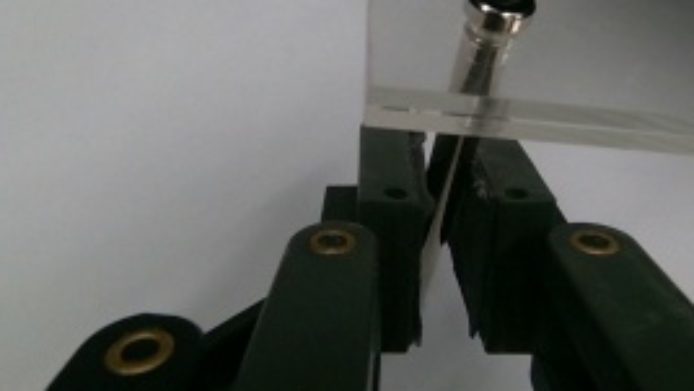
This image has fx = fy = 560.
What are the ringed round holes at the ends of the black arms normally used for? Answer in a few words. Holding pins so joints can pivot
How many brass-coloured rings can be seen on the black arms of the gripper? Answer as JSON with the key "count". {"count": 3}
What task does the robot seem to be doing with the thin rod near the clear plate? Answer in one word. Grasping
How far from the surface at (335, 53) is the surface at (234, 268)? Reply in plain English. I get 2.4 in.
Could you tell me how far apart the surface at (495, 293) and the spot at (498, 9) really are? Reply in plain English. Somewhere around 1.6 in.
